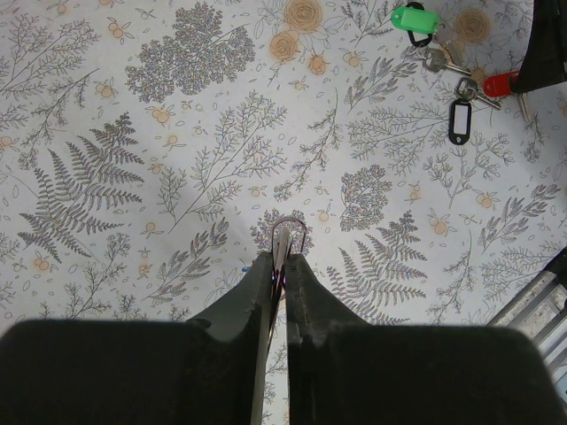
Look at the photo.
Could you check if the green tag seen at [415, 18] is closer to the camera than 200 mm?
Options: No | Yes
Answer: No
Are the camera and the spot at pixel [498, 112] separated by more than 200 mm?
Options: Yes | No
Answer: Yes
How far is the spot at pixel [197, 21] from where the picture was taken?
Options: 164 mm | 724 mm | 344 mm
Answer: 344 mm
Say the depth of the spot at pixel [521, 20].
Options: 250 mm | 369 mm | 545 mm
Answer: 369 mm
From this vantage point, how far off is the spot at pixel [97, 163]?
Options: 229 mm | 332 mm
Answer: 332 mm
how far is it the green tag seen at [415, 18] to the spot at pixel [521, 20]
Options: 122 mm | 57 mm
Answer: 122 mm
